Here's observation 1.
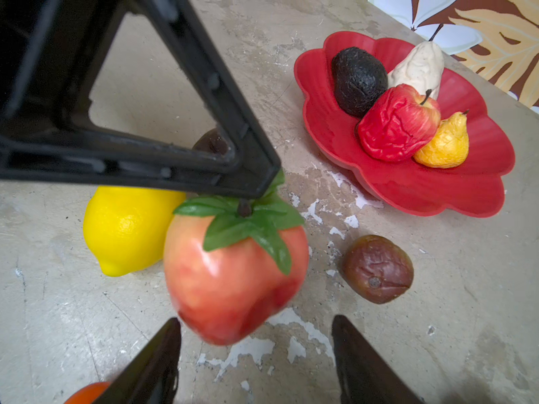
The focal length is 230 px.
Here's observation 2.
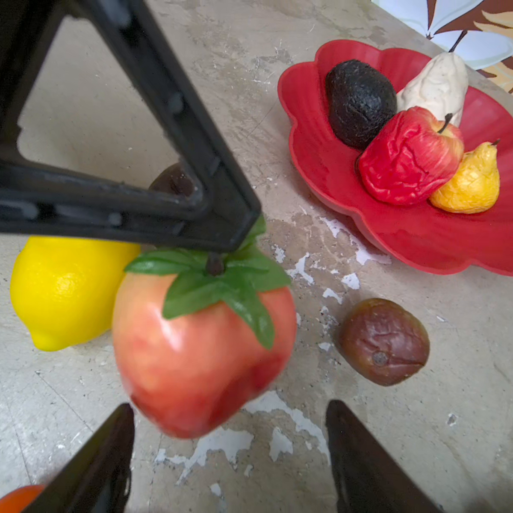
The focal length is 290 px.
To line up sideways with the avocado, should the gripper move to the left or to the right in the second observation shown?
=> Right
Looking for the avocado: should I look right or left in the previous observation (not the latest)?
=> Right
